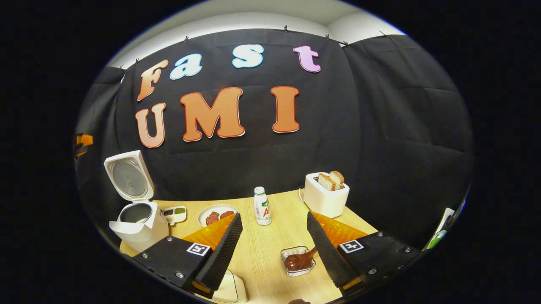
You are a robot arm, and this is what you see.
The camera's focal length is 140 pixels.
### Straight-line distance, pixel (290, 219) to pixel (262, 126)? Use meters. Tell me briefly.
Straight-line distance, pixel (290, 219) to pixel (262, 126): 0.527 metres.

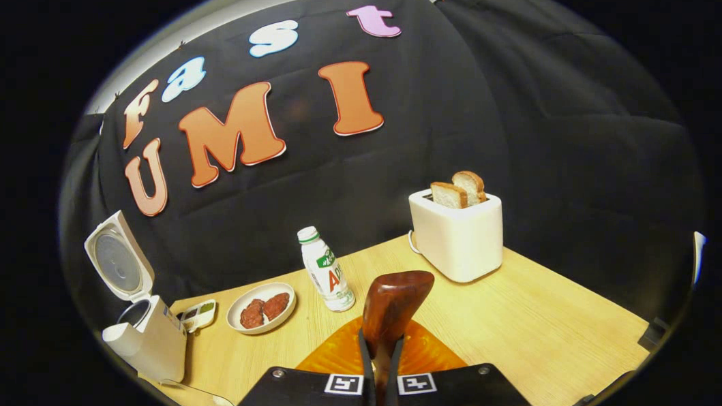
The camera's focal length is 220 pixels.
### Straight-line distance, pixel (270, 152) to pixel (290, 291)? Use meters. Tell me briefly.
Straight-line distance, pixel (270, 152) to pixel (290, 291): 0.438 metres.

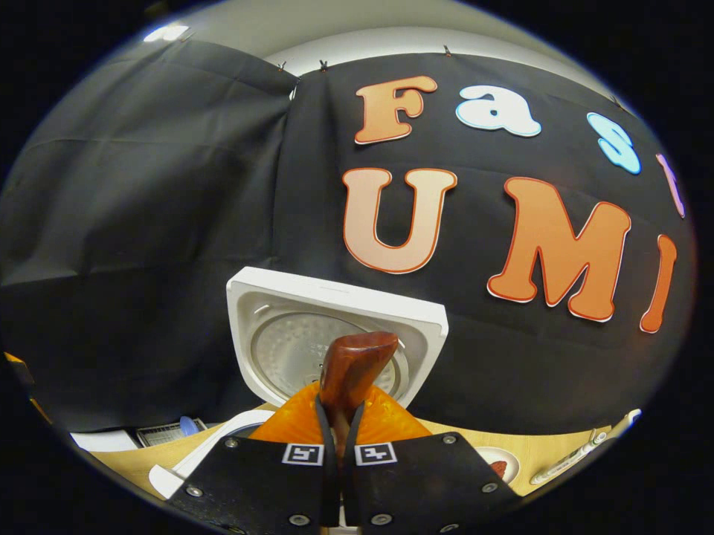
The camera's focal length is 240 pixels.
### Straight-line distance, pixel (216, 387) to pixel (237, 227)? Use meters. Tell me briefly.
Straight-line distance, pixel (216, 387) to pixel (237, 227): 0.728 metres.

